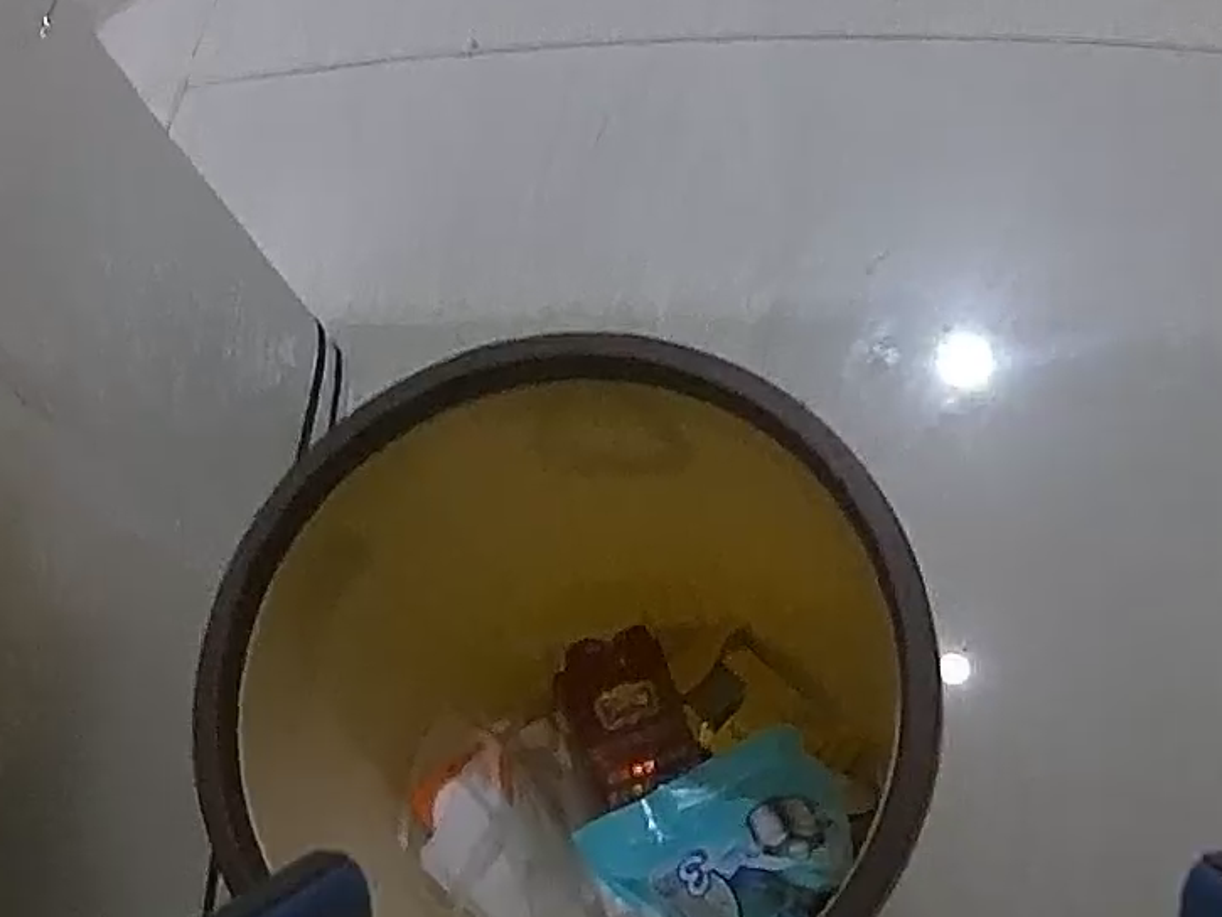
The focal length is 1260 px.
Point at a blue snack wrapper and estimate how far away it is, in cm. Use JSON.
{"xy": [725, 857], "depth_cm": 49.0}
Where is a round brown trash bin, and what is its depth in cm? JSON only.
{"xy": [528, 499], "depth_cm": 48.8}
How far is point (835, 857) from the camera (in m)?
0.50
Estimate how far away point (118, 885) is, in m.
0.51
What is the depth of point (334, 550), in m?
0.43
